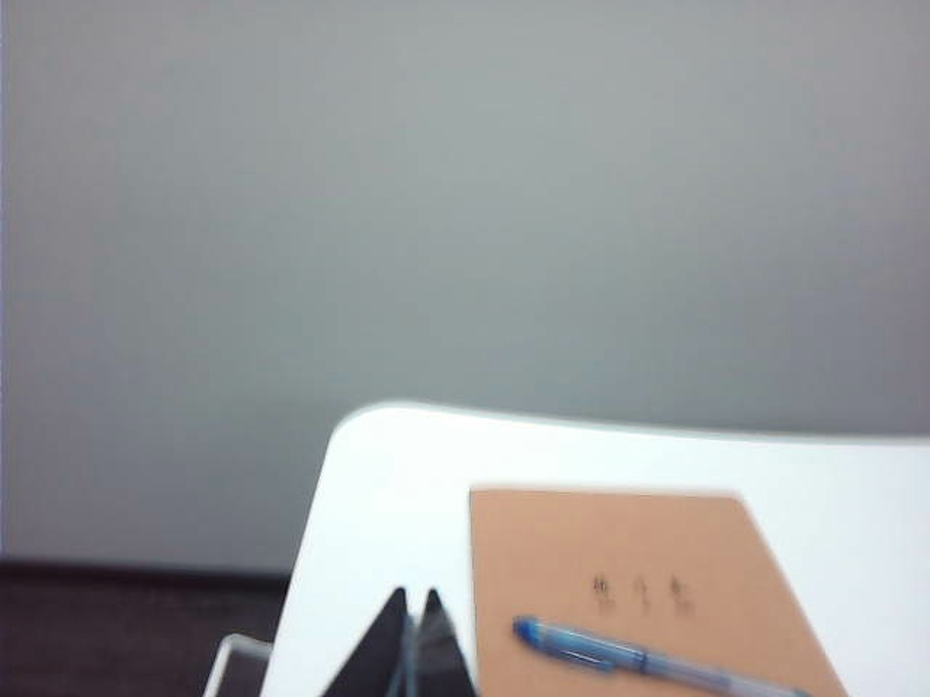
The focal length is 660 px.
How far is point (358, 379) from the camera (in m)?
0.898
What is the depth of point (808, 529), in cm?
42.2
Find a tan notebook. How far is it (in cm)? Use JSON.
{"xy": [673, 574], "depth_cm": 38.1}
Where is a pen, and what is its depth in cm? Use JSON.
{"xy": [563, 642], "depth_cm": 33.3}
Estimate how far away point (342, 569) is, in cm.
37.0
